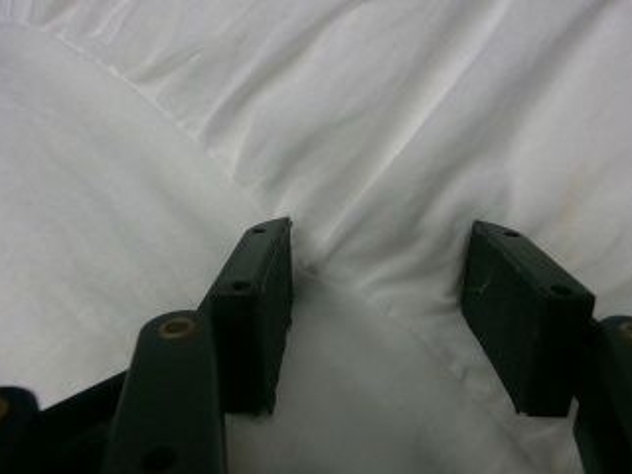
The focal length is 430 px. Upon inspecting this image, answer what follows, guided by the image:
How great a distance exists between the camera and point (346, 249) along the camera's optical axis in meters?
0.123

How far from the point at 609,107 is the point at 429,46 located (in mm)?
47

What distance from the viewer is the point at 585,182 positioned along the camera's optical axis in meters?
0.096

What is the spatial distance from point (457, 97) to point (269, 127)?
0.064 meters

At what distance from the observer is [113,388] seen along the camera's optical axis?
6.7cm

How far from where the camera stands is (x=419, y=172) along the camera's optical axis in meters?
0.112

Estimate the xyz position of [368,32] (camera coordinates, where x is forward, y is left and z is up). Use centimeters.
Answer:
(12.8, -1.6, 6.1)

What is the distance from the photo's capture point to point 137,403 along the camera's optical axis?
0.055 metres

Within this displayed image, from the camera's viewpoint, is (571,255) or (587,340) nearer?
(587,340)

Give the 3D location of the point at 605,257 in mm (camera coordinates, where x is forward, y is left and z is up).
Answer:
(93, -65, -5)

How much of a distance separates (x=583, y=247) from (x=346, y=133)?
7.0 cm

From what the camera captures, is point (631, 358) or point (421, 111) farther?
point (421, 111)

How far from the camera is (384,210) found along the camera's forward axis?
0.115 meters

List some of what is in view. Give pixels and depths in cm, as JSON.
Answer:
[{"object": "cloth", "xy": [413, 97], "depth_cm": 11.6}]

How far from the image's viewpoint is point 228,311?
2.91 inches

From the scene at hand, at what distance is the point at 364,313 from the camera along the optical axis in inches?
4.63

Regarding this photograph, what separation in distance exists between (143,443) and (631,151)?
110mm
